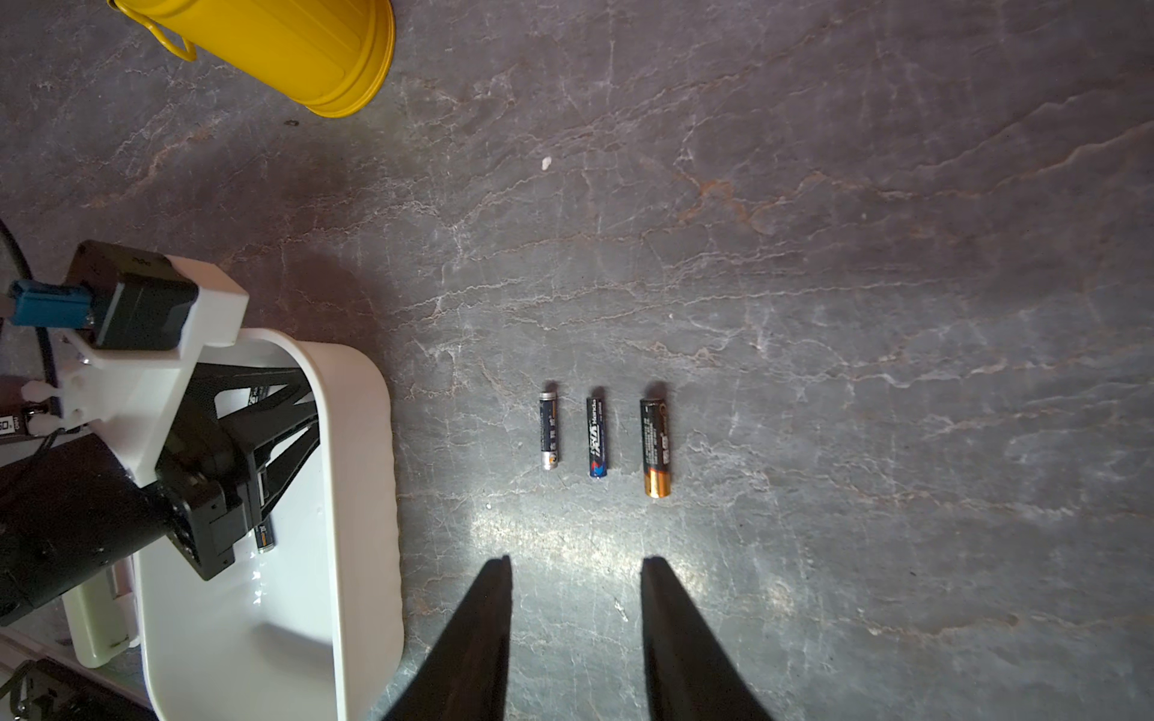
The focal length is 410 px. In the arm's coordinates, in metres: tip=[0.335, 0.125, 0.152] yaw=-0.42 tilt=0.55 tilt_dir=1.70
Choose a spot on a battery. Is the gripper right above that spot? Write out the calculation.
Battery: at (655, 414)
Going straight down, the gripper lands at: (644, 453)
Error right in the image ~ 0.005 m
Error up in the image ~ 0.020 m
Image right, in the arm's axes = (cos(yaw), sin(yaw)) = (cos(-0.42), sin(-0.42)) = (0.913, -0.408)
Image up, in the arm's axes = (-sin(yaw), cos(yaw)) = (0.408, 0.913)
Move = error right * image right + error up * image up = 0.005 * (0.913, -0.408) + 0.020 * (0.408, 0.913) = (0.013, 0.016) m
Goal = tip + move = (0.335, 0.125) + (0.013, 0.016) = (0.348, 0.141) m
Distance to move = sqrt(0.013**2 + 0.016**2) = 0.021 m
Lined up (within 0.02 m)? 0.021 >= 0.02, so no
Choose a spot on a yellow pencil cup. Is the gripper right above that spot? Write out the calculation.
Yellow pencil cup: at (314, 48)
Going straight down, the gripper lands at: (644, 453)
Error right in the image ~ -0.182 m
Error up in the image ~ 0.210 m
Image right, in the arm's axes = (cos(yaw), sin(yaw)) = (cos(-0.42), sin(-0.42)) = (0.913, -0.408)
Image up, in the arm's axes = (-sin(yaw), cos(yaw)) = (0.408, 0.913)
Move = error right * image right + error up * image up = -0.182 * (0.913, -0.408) + 0.210 * (0.408, 0.913) = (-0.080, 0.266) m
Goal = tip + move = (0.335, 0.125) + (-0.080, 0.266) = (0.255, 0.391) m
Distance to move = sqrt((-0.080)**2 + 0.266**2) = 0.278 m
Lined up (within 0.02 m)? 0.278 >= 0.02, so no
